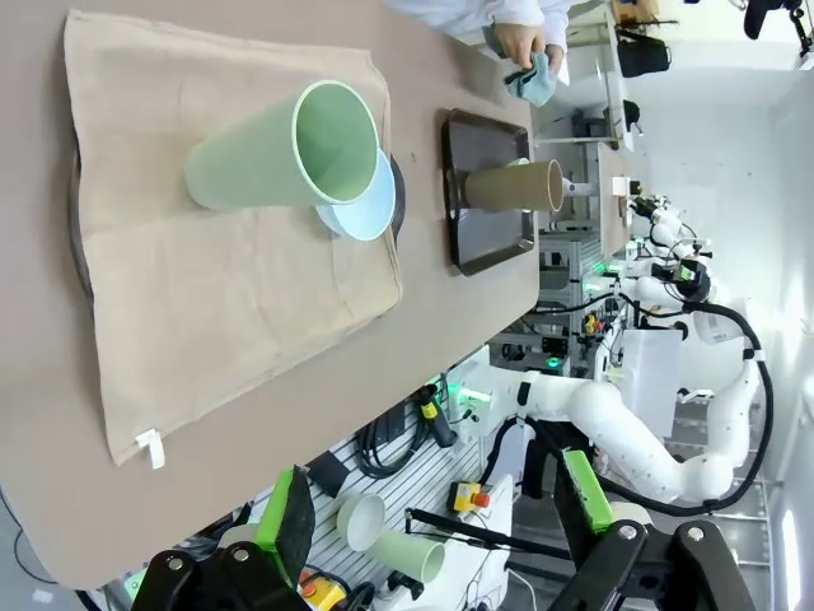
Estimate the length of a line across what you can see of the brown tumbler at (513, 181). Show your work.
Real size ~ 7.6 cm
Edges: (513, 164), (513, 209)
Size in pixels = 209 - 164 = 45 px
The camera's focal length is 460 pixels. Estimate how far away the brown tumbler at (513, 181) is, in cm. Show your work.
Distance from the camera = focal length * real size / size in pixels = 460 * 7.6 / 45 = 77.7 cm
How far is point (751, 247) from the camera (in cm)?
456.4
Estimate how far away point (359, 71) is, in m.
0.54
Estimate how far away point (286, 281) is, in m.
0.47
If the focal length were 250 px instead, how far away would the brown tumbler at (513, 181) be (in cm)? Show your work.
Distance from the camera = focal length * real size / size in pixels = 250 * 7.6 / 45 = 42.2 cm
